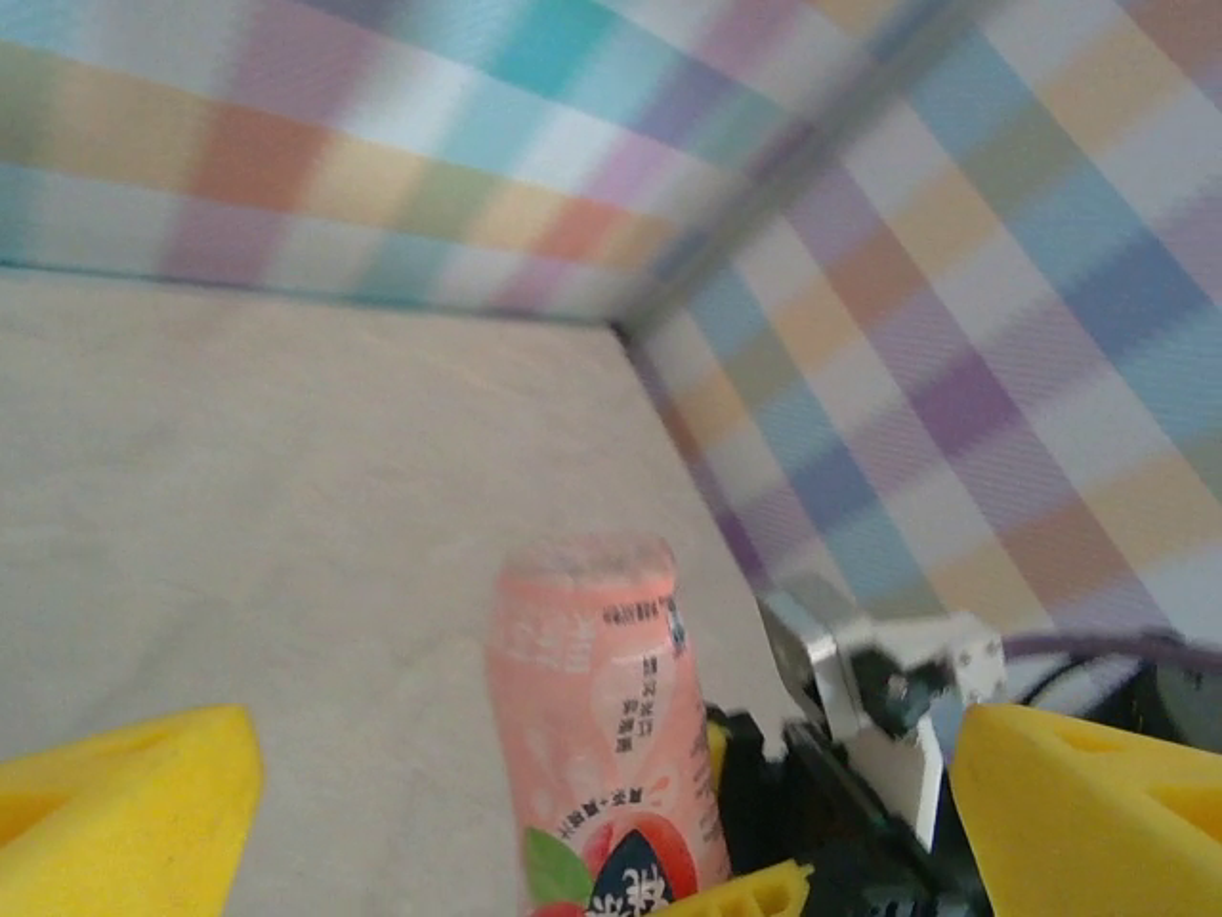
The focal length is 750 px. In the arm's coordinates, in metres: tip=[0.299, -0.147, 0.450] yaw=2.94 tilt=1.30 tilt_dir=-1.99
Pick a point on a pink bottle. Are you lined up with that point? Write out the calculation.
Pink bottle: at (602, 707)
Spot straight below the gripper: below the image
Gap right in the image ≈ 0.064 m
Gap up in the image ≈ 0.056 m
Image right, in the arm's axes = (cos(yaw), sin(yaw)) = (cos(2.94), sin(2.94)) = (-0.980, 0.200)
Image up, in the arm's axes = (-sin(yaw), cos(yaw)) = (-0.200, -0.980)
Move = gap right × image right + gap up × image up = 0.064 × (-0.980, 0.200) + 0.056 × (-0.200, -0.980) = (-0.074, -0.042) m
Goal = tip + move = (0.299, -0.147) + (-0.074, -0.042) = (0.225, -0.189) m
Length of the move = √((-0.074)² + (-0.042)²) = 0.085 m
Lined up (within 0.02 m)? 0.085 ≥ 0.02, so no
